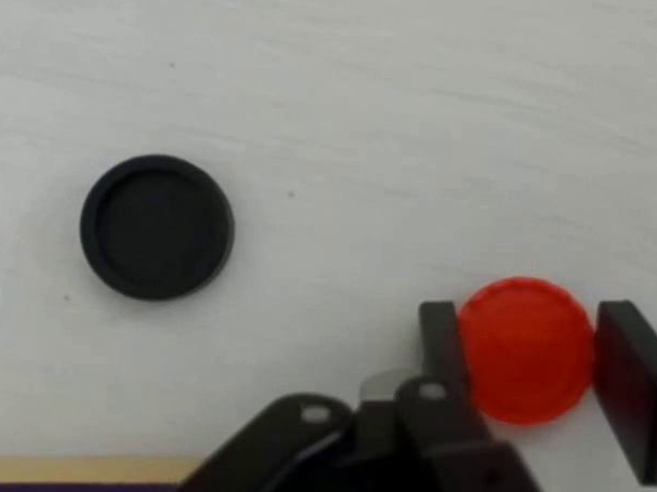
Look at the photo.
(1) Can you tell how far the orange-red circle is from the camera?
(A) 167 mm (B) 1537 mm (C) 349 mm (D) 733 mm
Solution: A
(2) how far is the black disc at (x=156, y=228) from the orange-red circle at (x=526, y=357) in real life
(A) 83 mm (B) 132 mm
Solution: A
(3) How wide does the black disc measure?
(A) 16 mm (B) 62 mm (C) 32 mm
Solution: C
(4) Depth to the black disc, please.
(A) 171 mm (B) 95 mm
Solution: A
